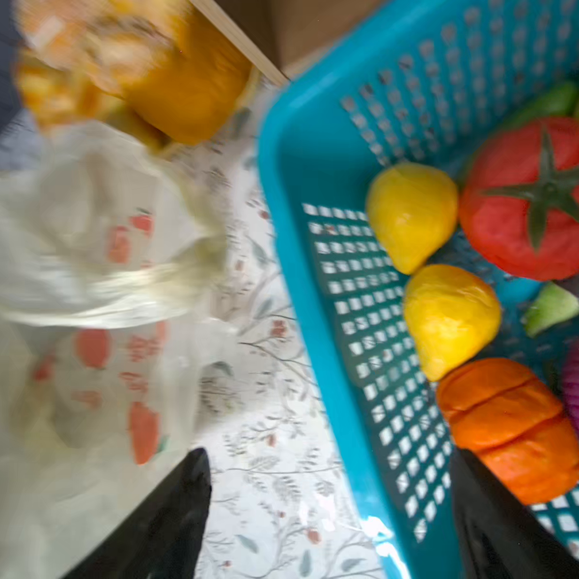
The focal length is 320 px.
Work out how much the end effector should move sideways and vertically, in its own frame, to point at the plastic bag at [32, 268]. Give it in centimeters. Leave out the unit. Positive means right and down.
-14.3, -2.2
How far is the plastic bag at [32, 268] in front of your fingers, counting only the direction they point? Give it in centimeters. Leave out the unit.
8.3
